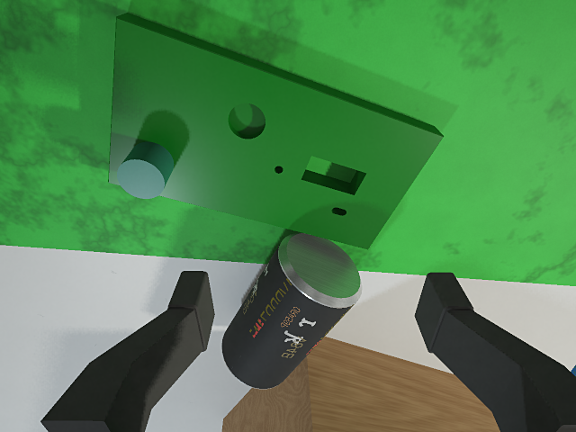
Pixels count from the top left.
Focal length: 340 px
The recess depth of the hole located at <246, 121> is 0.6 cm.
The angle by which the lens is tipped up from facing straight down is 37°.
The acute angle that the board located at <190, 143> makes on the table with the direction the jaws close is 20°.
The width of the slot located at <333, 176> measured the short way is 1.7 cm.
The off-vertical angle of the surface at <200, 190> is 90°.
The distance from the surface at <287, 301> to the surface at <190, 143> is 11.4 cm.
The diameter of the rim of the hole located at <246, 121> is 2.1 cm.
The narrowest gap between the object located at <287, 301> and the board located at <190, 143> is 0.4 cm.
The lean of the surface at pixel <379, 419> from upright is 0°.
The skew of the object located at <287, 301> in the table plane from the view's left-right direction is 64°.
